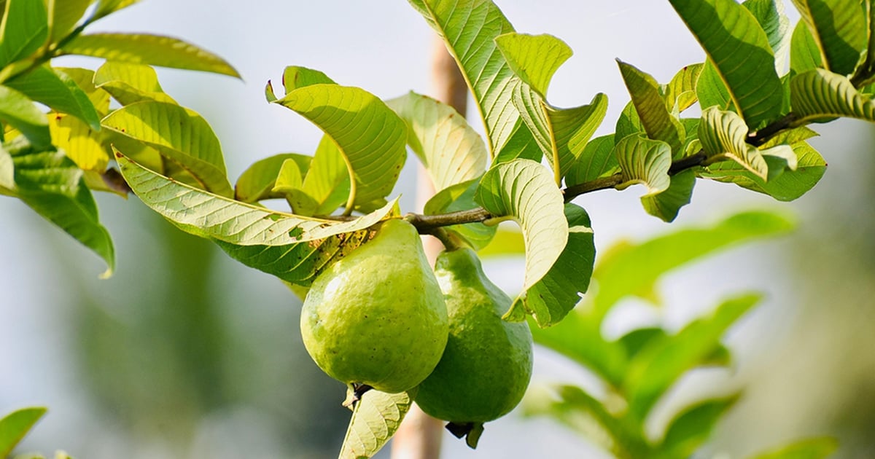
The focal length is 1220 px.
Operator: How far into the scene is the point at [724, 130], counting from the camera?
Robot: 502 mm
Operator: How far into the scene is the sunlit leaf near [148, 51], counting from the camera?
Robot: 561 mm
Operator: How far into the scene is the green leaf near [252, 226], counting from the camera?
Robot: 554 mm
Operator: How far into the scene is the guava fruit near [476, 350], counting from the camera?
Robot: 591 mm
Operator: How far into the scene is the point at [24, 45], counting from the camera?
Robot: 505 mm
